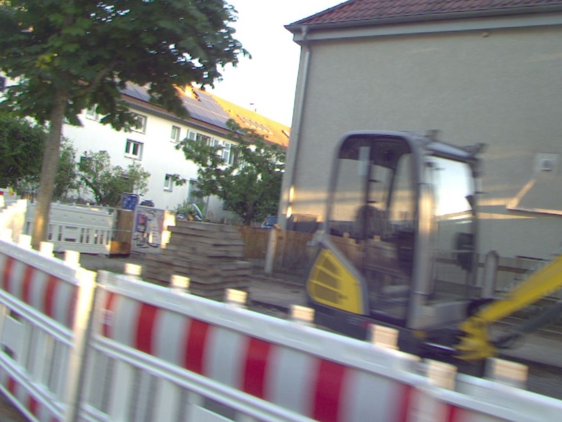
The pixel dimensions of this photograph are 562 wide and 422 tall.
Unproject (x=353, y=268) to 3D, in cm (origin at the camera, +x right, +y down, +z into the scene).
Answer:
(67, 51, 474)

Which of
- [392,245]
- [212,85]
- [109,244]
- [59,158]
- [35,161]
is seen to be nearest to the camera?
[392,245]

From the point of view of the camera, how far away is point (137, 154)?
28388mm

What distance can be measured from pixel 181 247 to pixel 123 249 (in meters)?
6.56

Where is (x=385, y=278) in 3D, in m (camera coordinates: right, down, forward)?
(0.95, 0.59, 4.69)

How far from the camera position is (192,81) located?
30.0 feet

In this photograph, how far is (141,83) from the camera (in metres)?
9.36

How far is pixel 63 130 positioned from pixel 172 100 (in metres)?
1.85

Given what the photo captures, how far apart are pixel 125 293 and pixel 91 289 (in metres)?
0.46

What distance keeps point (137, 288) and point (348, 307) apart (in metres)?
4.60

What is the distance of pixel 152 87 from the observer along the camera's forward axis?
978 centimetres

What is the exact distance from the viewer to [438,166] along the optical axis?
4.36 meters

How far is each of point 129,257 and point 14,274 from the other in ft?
32.7

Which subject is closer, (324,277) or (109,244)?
(324,277)

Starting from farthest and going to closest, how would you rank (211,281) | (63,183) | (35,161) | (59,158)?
(63,183), (35,161), (59,158), (211,281)

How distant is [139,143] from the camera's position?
28313 mm

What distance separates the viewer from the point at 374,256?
4628mm

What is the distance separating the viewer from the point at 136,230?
13.5 meters

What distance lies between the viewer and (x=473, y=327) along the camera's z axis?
13.7ft

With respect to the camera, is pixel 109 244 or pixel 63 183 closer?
pixel 109 244

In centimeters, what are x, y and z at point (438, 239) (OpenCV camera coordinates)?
(128, 22, 414)

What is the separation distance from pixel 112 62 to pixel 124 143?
19690mm
